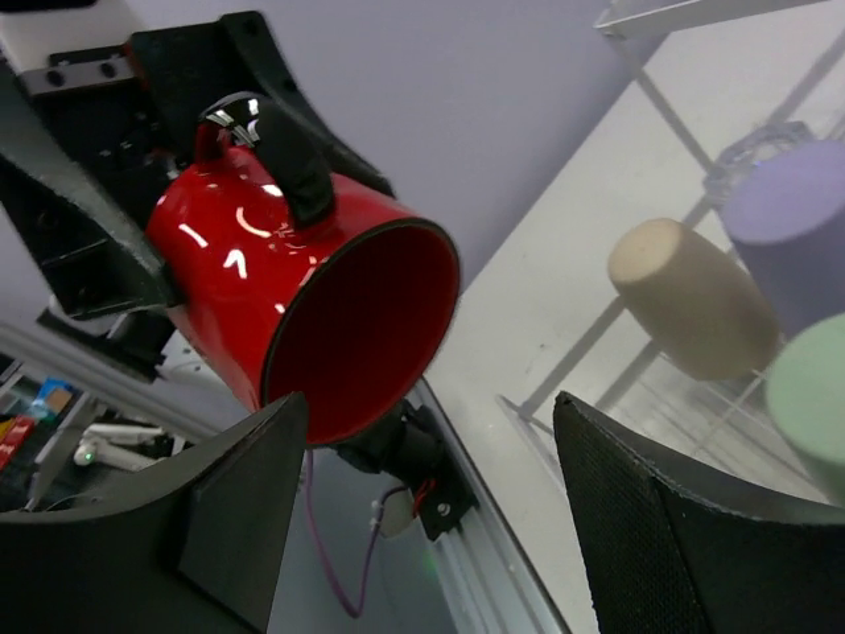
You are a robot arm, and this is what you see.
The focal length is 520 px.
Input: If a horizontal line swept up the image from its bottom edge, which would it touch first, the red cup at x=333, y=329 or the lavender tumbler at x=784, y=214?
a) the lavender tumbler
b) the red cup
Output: b) the red cup
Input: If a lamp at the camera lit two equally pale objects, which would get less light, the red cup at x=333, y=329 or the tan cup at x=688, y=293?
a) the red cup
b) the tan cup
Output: b) the tan cup
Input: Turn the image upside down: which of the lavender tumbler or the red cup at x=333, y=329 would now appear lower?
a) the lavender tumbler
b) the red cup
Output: a) the lavender tumbler
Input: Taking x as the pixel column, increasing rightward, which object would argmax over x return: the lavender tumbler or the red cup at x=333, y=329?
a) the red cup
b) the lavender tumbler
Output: b) the lavender tumbler
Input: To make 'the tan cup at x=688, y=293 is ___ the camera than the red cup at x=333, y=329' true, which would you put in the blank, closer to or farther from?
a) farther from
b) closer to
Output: a) farther from
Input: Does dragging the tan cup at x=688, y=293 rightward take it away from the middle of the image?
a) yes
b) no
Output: a) yes
